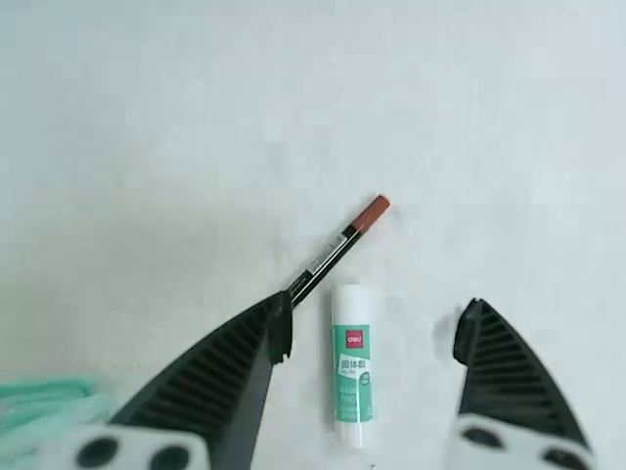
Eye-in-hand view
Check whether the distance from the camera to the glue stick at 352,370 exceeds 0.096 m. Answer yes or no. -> yes
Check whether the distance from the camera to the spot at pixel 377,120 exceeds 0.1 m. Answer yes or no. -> yes
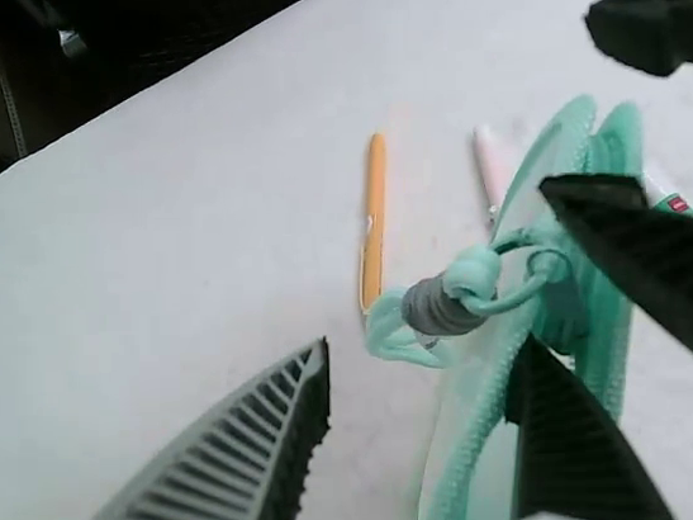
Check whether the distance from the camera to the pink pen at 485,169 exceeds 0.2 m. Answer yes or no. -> yes
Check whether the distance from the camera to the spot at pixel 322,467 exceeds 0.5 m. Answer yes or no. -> no
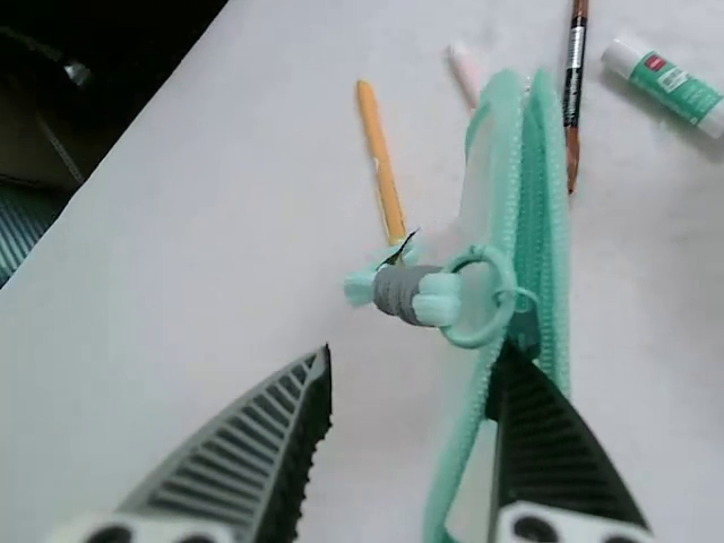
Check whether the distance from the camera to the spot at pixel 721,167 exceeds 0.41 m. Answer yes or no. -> no
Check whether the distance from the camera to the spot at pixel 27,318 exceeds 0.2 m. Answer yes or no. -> yes
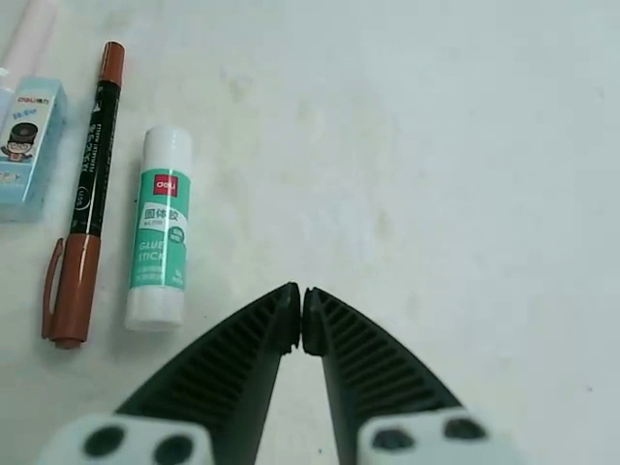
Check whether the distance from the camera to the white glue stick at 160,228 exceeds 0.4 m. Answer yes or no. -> no
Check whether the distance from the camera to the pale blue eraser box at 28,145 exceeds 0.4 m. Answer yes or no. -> no
